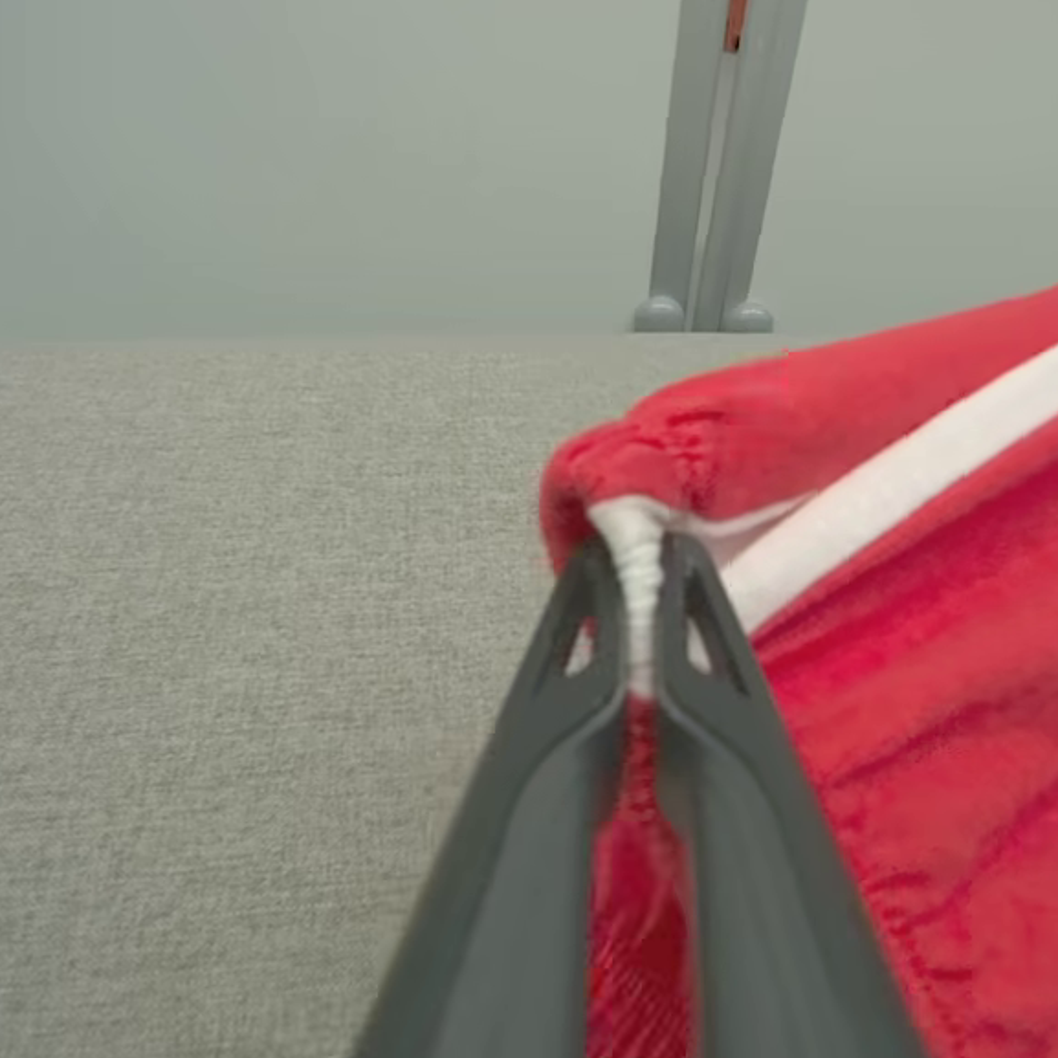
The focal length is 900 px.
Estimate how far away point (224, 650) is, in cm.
21.7
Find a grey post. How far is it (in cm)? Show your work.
Location: (732, 105)
Edges: (669, 99), (784, 113)
Span in pixels = √((784 − 669)² + (113 − 99)²) = 116 px
Real span ≈ 7.9 cm
Distance = focal length × real span ÷ span in pixels = 900 × 7.9 ÷ 116 = 61.3 cm
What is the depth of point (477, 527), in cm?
26.0
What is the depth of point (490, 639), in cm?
22.5
